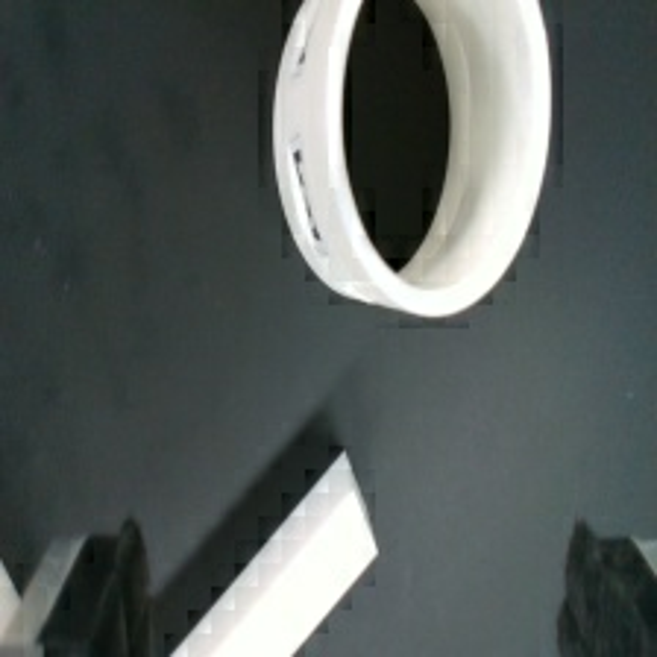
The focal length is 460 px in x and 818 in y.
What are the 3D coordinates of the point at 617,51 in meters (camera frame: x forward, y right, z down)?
(0.232, 0.142, -0.077)

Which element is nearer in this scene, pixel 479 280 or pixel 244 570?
pixel 479 280

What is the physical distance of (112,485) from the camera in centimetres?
22.5

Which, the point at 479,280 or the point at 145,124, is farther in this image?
the point at 145,124

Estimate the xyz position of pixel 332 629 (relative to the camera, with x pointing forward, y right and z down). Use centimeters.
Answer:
(24.8, 0.0, 9.2)

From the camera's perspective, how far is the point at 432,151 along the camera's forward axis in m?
0.227

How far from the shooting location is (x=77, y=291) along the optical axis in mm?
214

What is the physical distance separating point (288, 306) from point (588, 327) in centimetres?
15.8

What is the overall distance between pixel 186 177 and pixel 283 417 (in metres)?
0.079

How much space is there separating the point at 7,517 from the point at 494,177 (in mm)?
235

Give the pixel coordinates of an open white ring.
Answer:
(412, 148)

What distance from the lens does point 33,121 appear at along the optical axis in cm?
20.4

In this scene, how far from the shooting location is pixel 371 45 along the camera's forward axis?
0.715 feet

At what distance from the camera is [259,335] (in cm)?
22.6

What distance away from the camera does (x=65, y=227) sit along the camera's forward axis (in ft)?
0.691

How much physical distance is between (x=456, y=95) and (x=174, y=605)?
0.197 m

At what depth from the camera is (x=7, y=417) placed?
216 millimetres

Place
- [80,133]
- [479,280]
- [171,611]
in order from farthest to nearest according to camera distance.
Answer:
[171,611]
[80,133]
[479,280]
